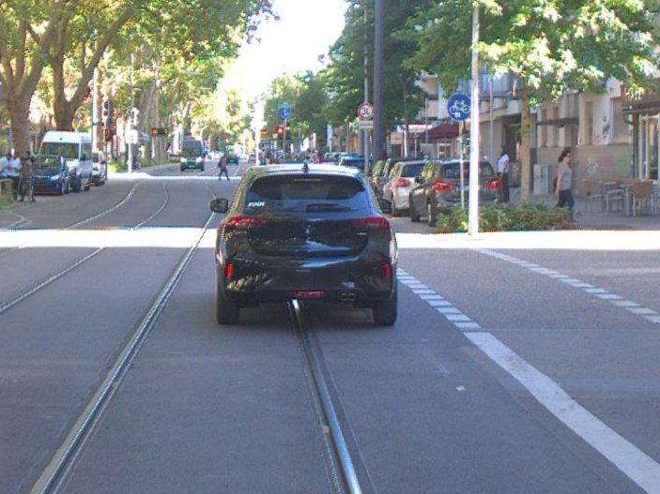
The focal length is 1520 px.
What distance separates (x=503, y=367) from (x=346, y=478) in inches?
167

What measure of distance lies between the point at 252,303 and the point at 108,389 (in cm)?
373

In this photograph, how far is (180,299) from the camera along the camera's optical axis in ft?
54.1

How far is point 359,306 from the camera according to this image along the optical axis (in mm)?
13757

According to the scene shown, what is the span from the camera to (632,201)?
3831cm

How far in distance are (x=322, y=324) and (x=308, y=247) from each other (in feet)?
3.31

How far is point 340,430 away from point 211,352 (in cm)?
334

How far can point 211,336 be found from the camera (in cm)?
1314

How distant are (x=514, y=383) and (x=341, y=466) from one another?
10.3 feet

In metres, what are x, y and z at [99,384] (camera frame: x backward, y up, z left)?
(-10.54, -0.91, 1.60)

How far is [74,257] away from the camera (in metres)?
23.8

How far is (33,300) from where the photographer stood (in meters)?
16.5

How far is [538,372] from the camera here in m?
11.2

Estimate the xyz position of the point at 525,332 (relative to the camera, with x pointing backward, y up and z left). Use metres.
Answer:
(-13.78, -0.73, -1.76)

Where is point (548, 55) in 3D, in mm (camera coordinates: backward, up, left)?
(-32660, 3938, -4722)

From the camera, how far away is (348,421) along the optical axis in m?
8.93

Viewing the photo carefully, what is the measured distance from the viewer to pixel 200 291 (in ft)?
57.9
